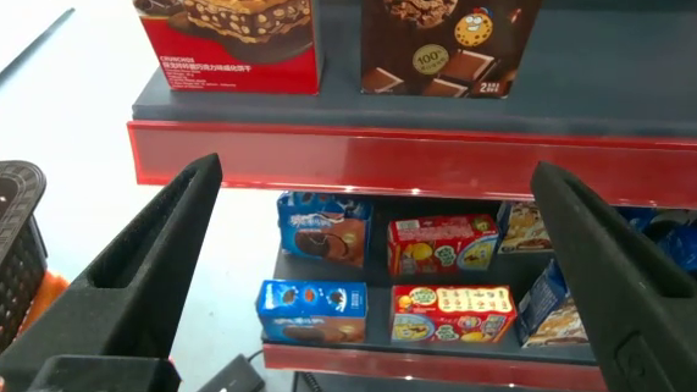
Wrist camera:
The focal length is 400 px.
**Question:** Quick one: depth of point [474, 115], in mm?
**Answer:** 240

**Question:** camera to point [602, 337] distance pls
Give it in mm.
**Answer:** 91

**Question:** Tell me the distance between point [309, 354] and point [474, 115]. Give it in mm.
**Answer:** 432

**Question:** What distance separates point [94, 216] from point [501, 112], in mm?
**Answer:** 1455

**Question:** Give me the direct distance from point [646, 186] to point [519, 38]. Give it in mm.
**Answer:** 120

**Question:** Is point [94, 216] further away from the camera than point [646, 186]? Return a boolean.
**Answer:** True

